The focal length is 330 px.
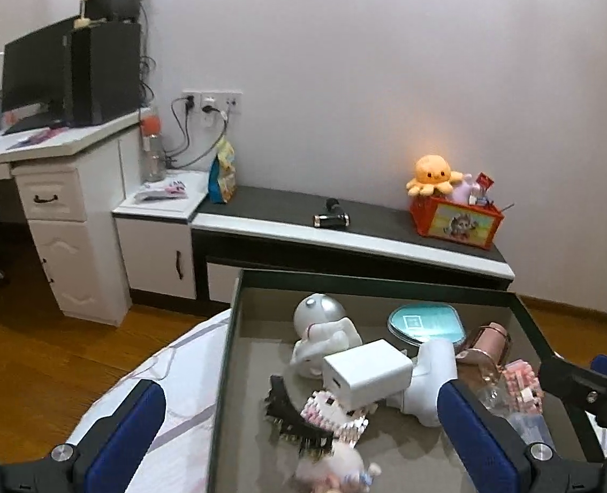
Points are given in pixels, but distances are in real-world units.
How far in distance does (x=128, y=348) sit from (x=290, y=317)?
3.412 feet

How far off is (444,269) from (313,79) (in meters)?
0.825

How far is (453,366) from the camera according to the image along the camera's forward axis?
0.209 metres

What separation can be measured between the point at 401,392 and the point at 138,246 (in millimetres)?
1100

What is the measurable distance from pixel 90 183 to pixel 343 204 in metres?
0.927

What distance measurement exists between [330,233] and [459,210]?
49.3cm

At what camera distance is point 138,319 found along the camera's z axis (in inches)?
46.32

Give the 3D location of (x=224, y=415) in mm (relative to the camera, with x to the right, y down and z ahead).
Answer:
(-50, 105, 182)

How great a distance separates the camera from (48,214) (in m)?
0.838

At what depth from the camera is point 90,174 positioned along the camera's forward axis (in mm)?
847

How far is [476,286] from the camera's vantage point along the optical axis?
3.611ft

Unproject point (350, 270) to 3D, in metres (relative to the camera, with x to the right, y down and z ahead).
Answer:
(0.155, 0.079, 1.087)

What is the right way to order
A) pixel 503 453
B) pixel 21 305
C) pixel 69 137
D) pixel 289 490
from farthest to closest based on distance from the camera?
pixel 21 305, pixel 69 137, pixel 289 490, pixel 503 453

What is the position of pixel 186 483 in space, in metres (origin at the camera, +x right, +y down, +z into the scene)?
(-0.075, 0.147, 0.159)

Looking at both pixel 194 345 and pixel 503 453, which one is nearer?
pixel 503 453

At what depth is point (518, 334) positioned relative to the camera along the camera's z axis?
0.274 m

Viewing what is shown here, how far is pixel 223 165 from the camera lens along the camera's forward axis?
1128mm

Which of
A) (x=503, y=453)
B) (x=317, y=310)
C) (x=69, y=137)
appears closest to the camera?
(x=503, y=453)

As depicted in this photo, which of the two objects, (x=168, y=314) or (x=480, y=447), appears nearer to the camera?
(x=480, y=447)

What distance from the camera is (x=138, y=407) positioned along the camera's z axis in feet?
0.266

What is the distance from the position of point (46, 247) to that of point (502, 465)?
4.206 feet

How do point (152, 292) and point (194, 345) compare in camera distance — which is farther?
point (152, 292)

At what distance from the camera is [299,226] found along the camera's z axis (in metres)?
1.101
